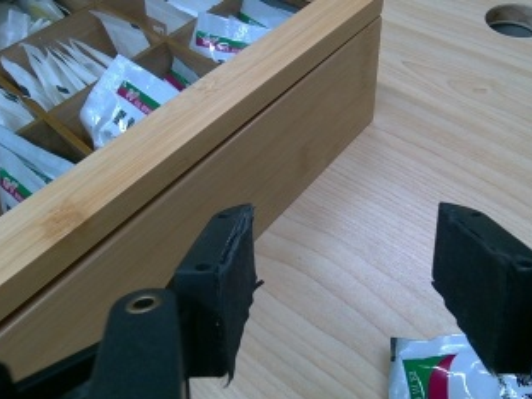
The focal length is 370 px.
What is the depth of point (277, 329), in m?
0.18
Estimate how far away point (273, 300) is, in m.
0.19
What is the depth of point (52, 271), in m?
0.11
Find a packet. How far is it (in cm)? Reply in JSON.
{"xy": [128, 92], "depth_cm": 17.0}
